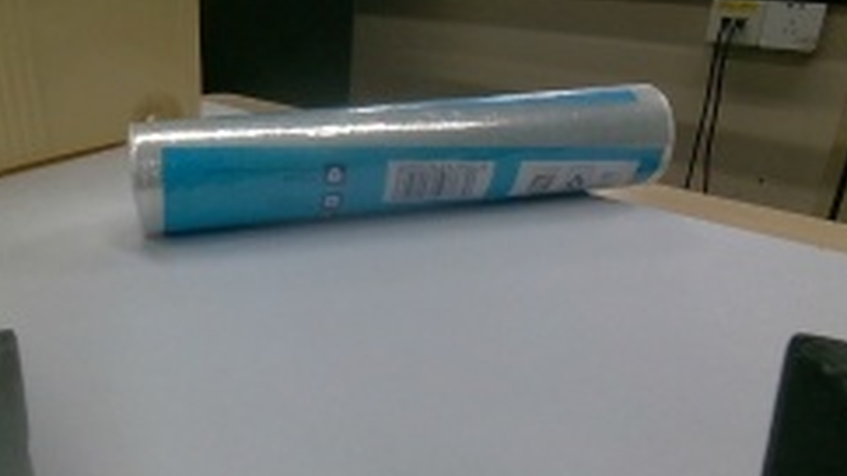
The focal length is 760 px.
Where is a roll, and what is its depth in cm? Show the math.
Location: (236, 173)
Endpoints: (136, 179), (670, 138)
Size in the image = √((670 - 136)² + (179 - 138)²) = 536 px
Actual size ≈ 29.4 cm
Distance from the camera = focal length · actual size / size in the image = 760 · 29.4 / 536 = 41.7 cm
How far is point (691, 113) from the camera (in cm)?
146.6
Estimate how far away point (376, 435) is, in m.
0.258
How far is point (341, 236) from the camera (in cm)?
40.4
